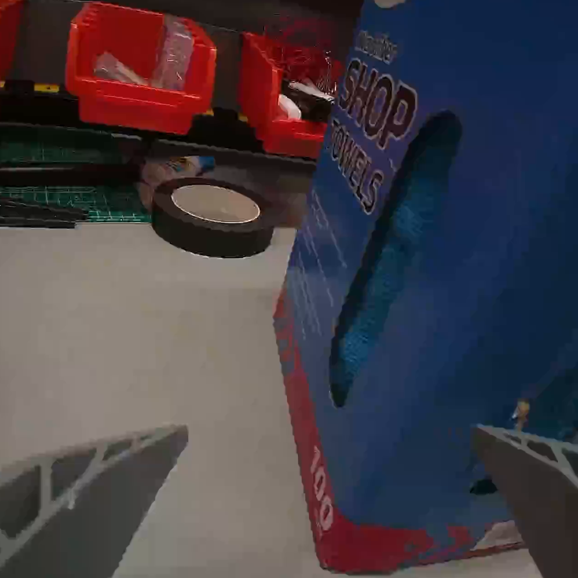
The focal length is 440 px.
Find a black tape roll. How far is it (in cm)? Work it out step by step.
Position in the image: (202, 220)
Endpoints: (153, 205), (272, 231)
Size in pixels = sqrt((272 - 153)**2 + (231 - 205)**2) = 122 px
Real size ~ 10.2 cm
Distance = focal length * real size / size in pixels = 440 * 10.2 / 122 = 36.8 cm
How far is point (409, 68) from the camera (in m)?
0.155
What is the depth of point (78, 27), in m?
0.274
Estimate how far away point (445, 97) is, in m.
0.132
